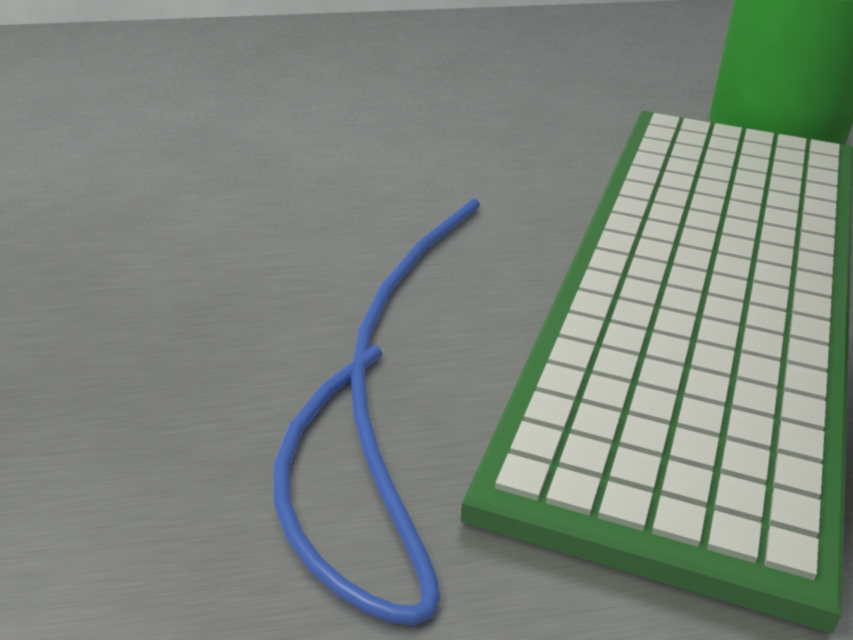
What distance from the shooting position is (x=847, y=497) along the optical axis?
1.197ft

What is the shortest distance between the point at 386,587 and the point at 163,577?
3.02 inches

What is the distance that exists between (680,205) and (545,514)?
23.4 cm

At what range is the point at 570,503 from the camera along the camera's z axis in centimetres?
33.6

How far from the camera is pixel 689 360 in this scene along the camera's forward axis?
1.335 ft

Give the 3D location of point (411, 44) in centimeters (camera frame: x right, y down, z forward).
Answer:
(-1.1, -21.0, 72.7)

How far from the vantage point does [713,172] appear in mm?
537

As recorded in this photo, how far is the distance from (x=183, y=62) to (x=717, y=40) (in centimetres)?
41.2

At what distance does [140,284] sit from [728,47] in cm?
38.7

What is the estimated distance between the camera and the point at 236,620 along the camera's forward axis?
315 mm

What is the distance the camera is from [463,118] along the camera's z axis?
625 millimetres

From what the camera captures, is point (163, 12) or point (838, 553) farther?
point (163, 12)

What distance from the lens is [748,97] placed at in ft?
1.931

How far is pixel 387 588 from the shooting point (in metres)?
0.326

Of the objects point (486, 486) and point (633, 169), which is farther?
point (633, 169)

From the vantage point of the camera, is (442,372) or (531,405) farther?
(442,372)

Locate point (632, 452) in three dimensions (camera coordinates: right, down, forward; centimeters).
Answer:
(7.7, 5.0, 35.7)
